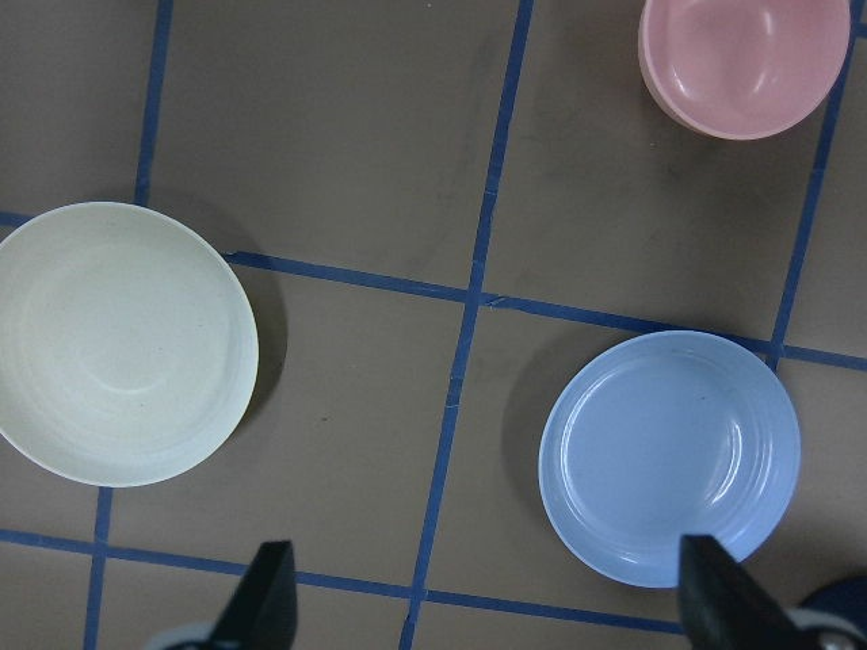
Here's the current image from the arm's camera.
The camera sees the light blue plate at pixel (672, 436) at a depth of 49 cm.
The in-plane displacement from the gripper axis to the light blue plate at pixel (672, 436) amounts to 17 cm to the right and 6 cm down.
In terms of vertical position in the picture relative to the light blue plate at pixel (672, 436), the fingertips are further down.
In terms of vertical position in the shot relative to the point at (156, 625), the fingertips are further up.
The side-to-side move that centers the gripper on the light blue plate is 17 cm to the right.
